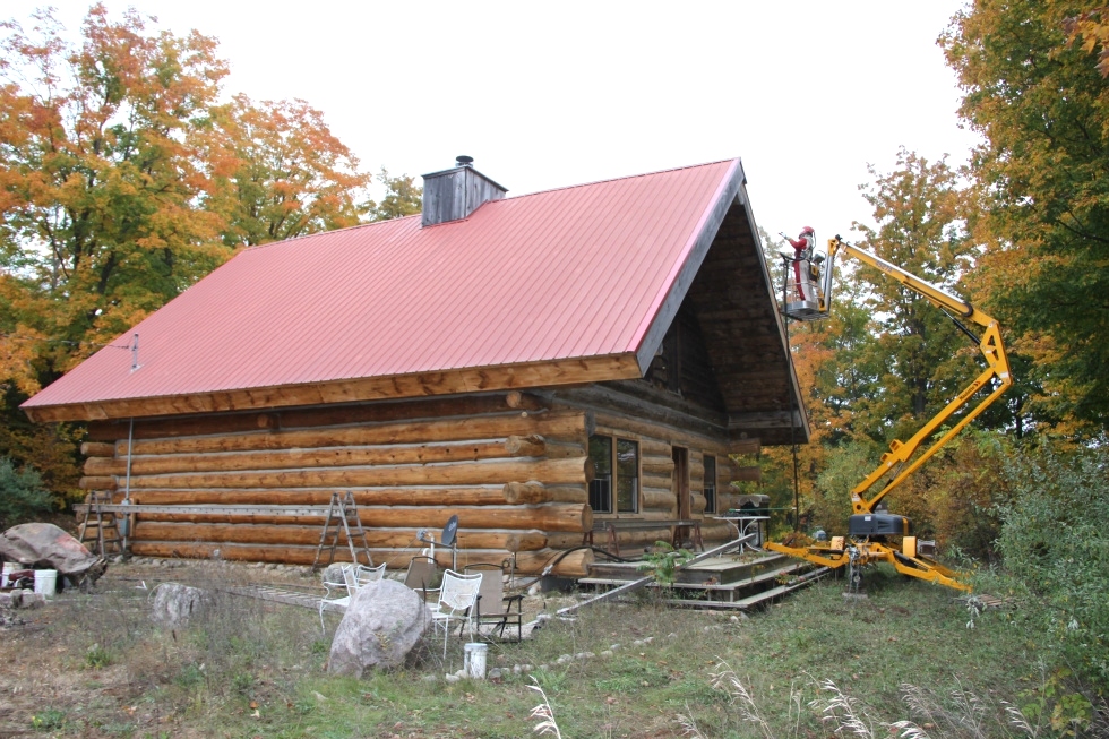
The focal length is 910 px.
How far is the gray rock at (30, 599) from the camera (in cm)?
1062.5
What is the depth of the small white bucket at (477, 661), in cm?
770.7
